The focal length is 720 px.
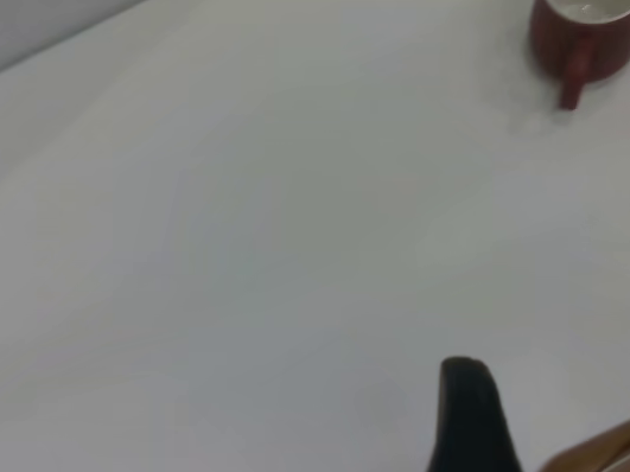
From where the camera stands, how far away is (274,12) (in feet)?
2.35

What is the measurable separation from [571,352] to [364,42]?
33.8 cm

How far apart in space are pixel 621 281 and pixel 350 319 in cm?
21.8

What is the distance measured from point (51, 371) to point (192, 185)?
0.20m

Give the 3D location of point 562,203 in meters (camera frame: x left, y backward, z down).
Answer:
(-0.206, -0.597, -0.027)

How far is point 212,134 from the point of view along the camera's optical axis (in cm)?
68.7

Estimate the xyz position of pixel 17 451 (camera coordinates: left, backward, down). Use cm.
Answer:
(24.7, -62.2, 18.0)

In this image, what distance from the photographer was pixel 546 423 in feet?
1.79

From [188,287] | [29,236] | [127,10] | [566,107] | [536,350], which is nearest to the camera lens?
[536,350]

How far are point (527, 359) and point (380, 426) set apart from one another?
0.13m

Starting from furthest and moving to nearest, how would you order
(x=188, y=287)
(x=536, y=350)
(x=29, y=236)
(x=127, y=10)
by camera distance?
(x=127, y=10), (x=29, y=236), (x=188, y=287), (x=536, y=350)

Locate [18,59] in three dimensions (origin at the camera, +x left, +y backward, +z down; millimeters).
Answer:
(305, -774, -182)

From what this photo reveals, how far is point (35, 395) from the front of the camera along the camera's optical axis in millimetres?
635

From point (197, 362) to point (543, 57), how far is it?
1.296 ft

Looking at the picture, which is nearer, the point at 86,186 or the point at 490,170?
the point at 490,170

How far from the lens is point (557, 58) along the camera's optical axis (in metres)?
0.61

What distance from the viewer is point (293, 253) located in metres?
0.63

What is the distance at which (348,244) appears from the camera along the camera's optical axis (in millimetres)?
624

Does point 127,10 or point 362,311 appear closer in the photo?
point 362,311

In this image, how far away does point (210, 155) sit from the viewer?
0.68 meters

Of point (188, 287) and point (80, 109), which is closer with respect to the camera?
point (188, 287)

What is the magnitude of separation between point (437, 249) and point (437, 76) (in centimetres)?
16.6

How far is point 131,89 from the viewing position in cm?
72.2
